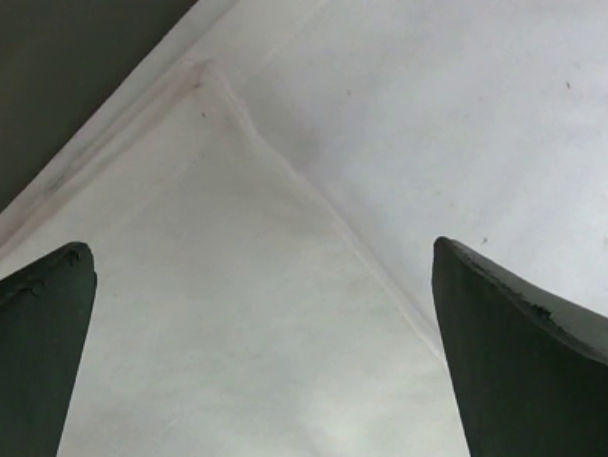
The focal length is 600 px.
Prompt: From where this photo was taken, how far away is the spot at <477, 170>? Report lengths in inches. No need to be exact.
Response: 9 inches

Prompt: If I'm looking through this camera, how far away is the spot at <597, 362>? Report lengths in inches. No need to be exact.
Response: 3 inches

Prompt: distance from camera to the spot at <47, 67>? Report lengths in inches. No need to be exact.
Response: 7 inches

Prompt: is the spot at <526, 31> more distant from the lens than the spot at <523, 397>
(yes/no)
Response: yes

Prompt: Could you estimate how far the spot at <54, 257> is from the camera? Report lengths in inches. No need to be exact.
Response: 5 inches

